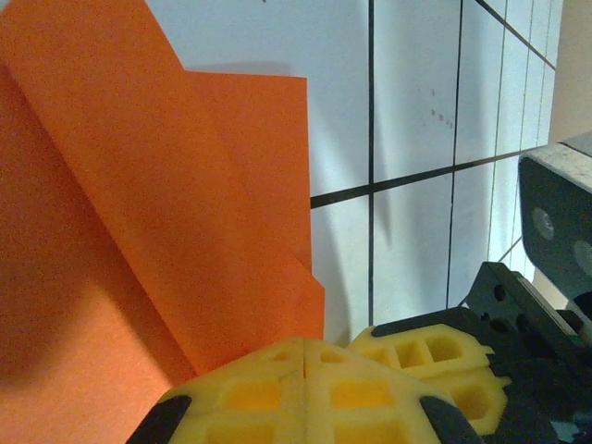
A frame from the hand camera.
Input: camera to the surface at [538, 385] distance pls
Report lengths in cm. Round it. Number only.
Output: 11
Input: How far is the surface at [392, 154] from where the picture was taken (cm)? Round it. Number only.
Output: 16
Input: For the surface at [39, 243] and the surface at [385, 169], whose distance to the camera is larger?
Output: surface at [385, 169]
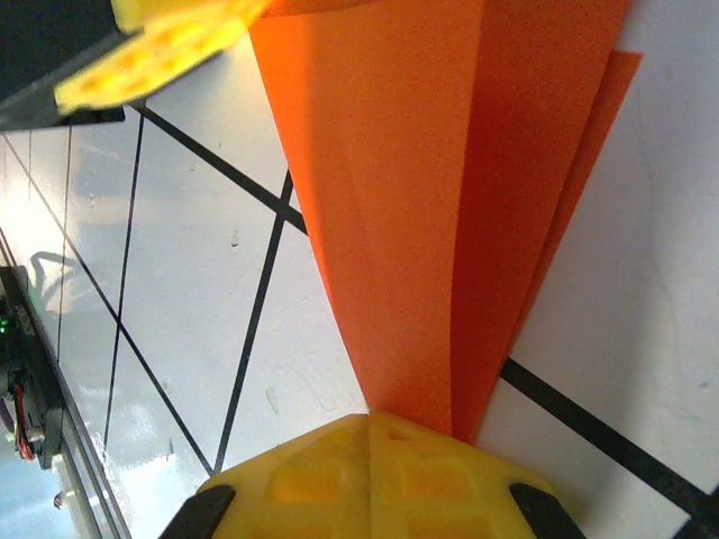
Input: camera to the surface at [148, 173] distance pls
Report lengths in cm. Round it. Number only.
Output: 17
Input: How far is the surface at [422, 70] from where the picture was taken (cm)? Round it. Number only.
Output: 8
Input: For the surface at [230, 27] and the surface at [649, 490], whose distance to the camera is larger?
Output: surface at [230, 27]
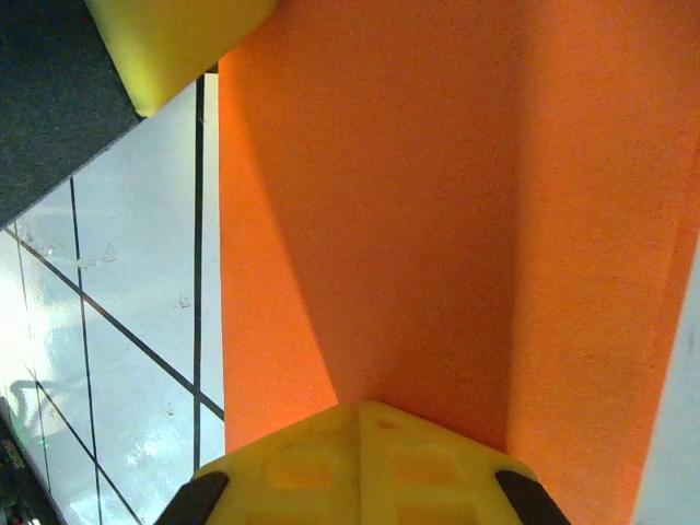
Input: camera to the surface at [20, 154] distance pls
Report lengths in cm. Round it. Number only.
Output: 7
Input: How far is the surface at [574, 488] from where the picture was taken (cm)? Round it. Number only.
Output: 7
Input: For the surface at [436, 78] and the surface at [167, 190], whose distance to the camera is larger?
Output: surface at [167, 190]
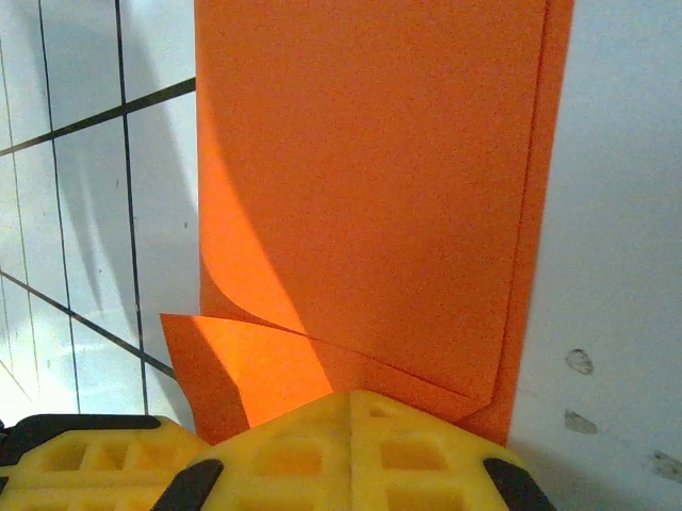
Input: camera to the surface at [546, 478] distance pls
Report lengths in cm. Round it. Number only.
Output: 7
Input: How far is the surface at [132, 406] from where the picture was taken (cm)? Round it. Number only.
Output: 19
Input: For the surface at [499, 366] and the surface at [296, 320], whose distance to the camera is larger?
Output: surface at [296, 320]
